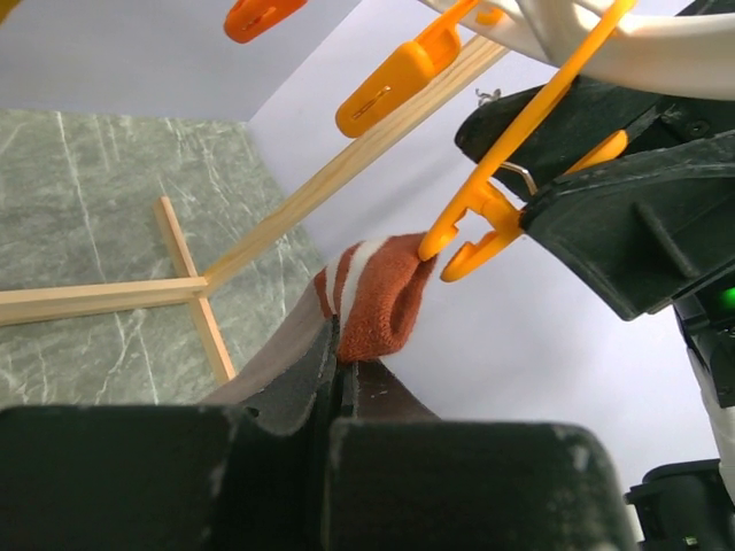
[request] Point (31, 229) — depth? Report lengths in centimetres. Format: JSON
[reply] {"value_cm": 46.1}
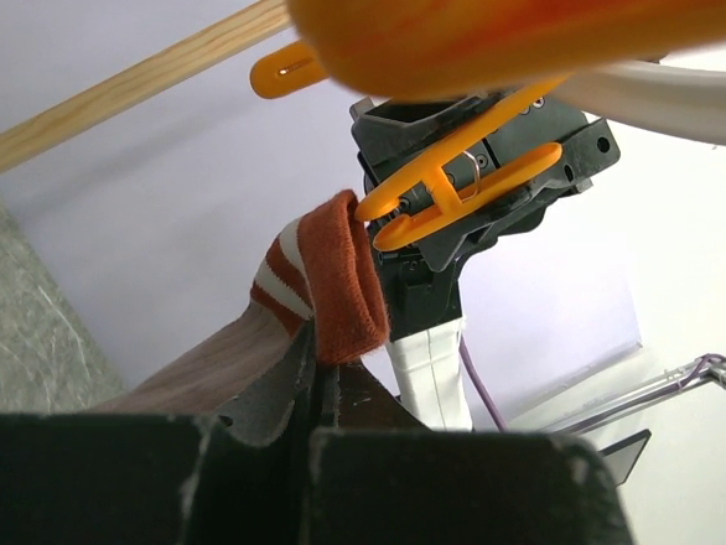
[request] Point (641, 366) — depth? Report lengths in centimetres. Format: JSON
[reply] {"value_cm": 97.2}
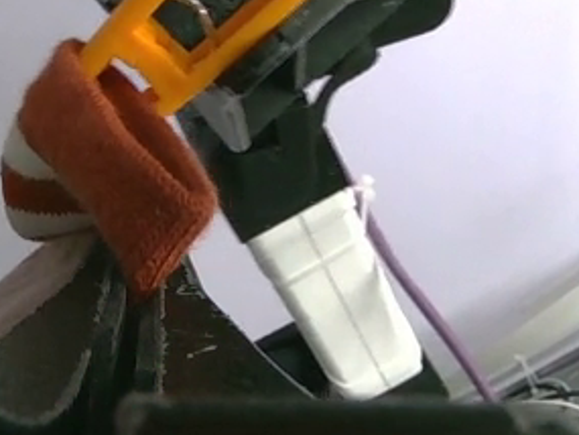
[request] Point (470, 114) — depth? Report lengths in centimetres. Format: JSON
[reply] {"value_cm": 88.0}
